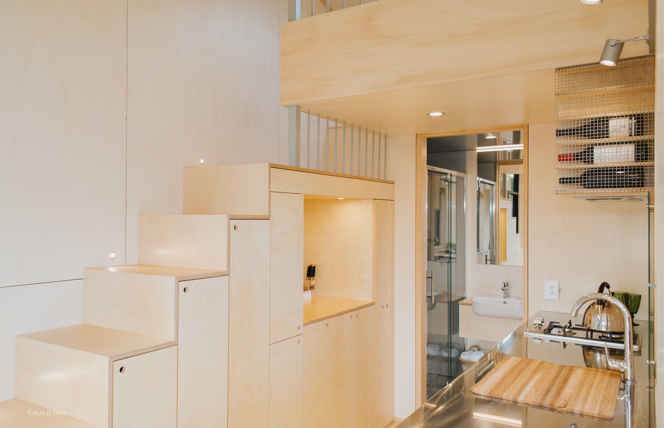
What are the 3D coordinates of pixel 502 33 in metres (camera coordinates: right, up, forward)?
(0.67, 0.70, 1.79)

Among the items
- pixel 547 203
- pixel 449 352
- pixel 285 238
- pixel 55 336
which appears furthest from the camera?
pixel 449 352

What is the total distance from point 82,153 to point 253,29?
159cm

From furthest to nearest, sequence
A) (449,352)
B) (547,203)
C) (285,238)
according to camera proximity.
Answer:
(449,352), (547,203), (285,238)

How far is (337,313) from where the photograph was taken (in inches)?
108

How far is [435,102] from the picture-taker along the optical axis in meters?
2.32

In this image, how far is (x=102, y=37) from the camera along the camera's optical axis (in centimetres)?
211

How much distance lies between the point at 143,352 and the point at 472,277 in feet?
12.3

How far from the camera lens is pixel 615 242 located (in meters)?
2.68

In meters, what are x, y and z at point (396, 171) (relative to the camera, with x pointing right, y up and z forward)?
(0.49, 0.32, 3.49)

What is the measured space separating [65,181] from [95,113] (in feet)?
1.12

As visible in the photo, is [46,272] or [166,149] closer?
[46,272]

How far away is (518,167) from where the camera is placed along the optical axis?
15.7 ft

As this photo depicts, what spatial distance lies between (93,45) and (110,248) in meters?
0.92

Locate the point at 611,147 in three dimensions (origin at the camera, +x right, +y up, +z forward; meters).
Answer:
(1.09, 0.26, 1.79)

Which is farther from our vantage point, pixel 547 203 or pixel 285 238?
pixel 547 203

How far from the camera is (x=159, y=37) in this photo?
2.42 meters

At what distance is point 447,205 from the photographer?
14.1ft

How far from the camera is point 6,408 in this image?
167 cm

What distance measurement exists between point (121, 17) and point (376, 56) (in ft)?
4.05

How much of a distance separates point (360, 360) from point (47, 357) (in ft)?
6.20

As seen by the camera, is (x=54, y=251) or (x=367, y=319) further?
(x=367, y=319)

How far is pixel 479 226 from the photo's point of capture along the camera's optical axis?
4.73m
